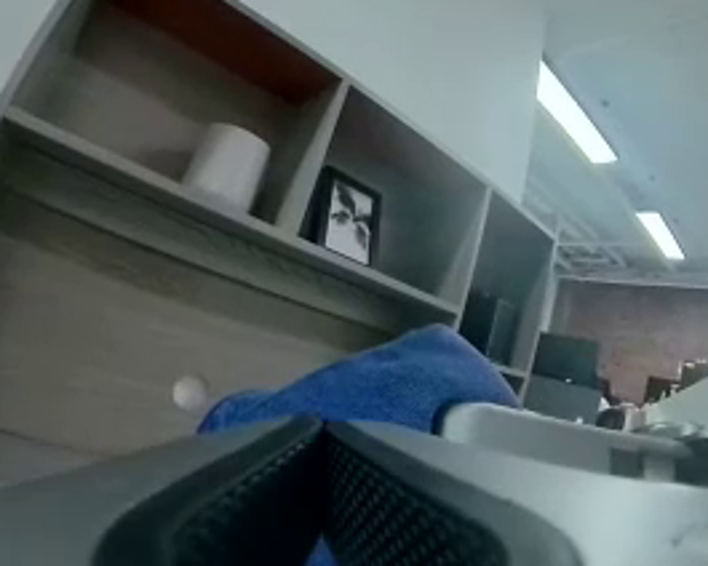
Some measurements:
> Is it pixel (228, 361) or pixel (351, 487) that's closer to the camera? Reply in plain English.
From the camera's viewpoint, the closer of pixel (228, 361) and pixel (351, 487) is pixel (351, 487).
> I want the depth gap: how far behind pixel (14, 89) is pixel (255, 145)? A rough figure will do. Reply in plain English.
The camera's distance to pixel (255, 145) is greater than its distance to pixel (14, 89) by 7 inches.
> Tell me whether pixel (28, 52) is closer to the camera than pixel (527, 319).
yes
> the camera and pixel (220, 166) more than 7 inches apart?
yes
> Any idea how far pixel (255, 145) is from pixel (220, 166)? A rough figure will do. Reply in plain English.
Measured in 3D, the distance from pixel (255, 145) to pixel (220, 166) is 2 inches.
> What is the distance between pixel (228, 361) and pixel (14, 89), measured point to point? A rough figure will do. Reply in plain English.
The segment joining pixel (228, 361) and pixel (14, 89) has a length of 17 inches.
